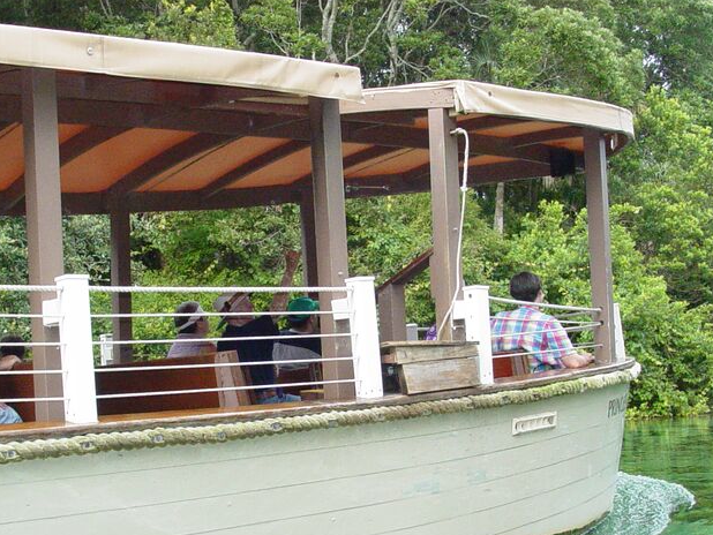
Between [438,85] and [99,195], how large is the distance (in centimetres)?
356

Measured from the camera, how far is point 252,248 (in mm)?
20618

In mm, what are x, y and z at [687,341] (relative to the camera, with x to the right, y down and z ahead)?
(6306, 1434, 22285)

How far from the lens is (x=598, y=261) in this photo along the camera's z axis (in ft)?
28.2

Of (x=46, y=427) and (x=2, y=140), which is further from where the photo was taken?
(x=2, y=140)

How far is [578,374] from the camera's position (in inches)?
293

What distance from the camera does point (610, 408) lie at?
8.23 metres

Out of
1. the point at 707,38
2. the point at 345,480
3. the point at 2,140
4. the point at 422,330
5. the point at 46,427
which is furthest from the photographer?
the point at 707,38

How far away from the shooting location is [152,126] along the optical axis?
704 centimetres

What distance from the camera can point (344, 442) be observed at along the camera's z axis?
587cm

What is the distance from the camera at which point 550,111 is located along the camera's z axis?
7.39 m

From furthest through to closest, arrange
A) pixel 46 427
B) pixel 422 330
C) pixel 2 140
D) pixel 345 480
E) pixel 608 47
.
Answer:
pixel 608 47
pixel 422 330
pixel 2 140
pixel 345 480
pixel 46 427

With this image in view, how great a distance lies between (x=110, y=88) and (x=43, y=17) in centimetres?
2615

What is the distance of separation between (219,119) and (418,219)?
15.5 m

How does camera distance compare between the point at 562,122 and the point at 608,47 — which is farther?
the point at 608,47

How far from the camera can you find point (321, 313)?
6276 millimetres

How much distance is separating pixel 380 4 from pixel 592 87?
623 cm

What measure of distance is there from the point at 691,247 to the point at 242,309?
62.6 ft

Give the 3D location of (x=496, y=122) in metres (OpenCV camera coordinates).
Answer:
(0.95, -0.98, 7.99)

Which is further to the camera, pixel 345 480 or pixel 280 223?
pixel 280 223

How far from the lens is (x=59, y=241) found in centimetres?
541

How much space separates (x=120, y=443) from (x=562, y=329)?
3.93 m

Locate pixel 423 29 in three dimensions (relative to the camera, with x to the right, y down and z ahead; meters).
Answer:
(1.67, -5.93, 29.39)
